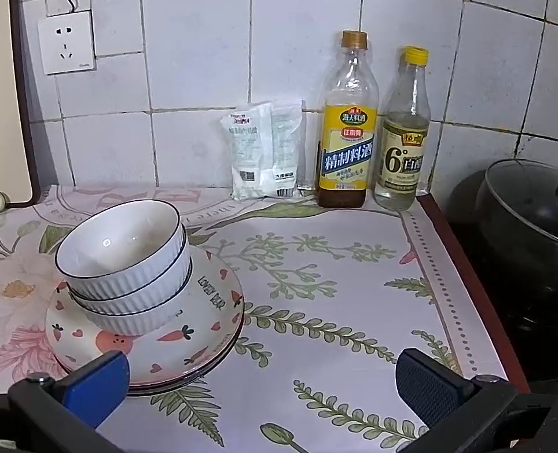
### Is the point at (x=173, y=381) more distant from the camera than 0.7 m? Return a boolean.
false

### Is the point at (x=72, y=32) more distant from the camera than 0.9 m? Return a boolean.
false

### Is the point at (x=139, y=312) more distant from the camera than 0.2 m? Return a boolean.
true

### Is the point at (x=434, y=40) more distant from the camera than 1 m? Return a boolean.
false

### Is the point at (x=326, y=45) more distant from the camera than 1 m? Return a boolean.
false

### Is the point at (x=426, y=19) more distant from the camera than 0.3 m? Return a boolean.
true

